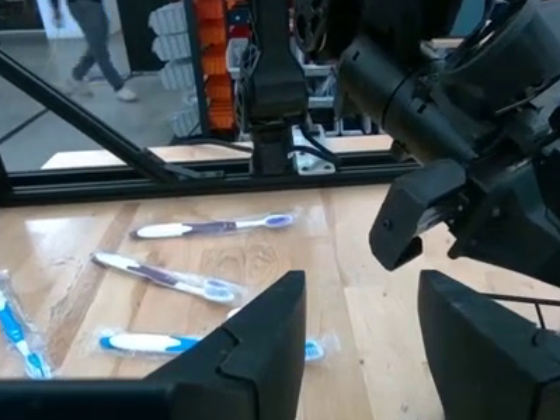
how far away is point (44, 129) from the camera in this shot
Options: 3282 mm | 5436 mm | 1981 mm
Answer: 3282 mm
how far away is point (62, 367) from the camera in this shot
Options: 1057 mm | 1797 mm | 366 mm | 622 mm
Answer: 366 mm
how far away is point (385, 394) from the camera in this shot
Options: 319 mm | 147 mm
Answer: 319 mm
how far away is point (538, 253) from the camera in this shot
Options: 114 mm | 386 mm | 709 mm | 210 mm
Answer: 210 mm
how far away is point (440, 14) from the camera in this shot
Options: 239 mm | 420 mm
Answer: 239 mm
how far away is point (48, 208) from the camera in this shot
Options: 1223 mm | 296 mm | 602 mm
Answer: 602 mm
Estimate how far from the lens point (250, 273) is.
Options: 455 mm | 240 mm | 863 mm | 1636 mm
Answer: 455 mm
